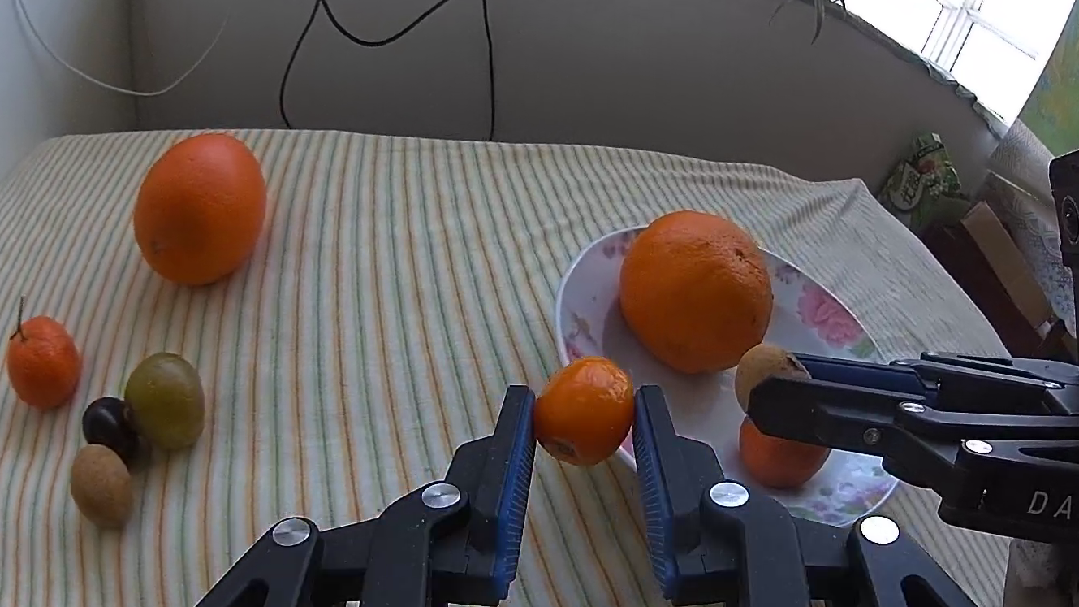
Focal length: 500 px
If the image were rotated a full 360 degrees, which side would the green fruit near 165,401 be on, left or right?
left
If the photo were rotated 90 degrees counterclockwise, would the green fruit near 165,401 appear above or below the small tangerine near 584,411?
below
